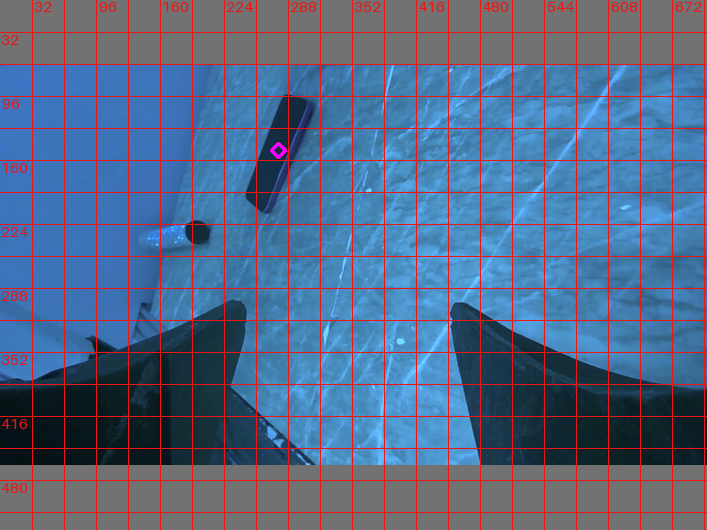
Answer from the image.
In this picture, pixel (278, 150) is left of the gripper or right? Left
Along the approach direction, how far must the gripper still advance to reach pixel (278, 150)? About 12.3 inches
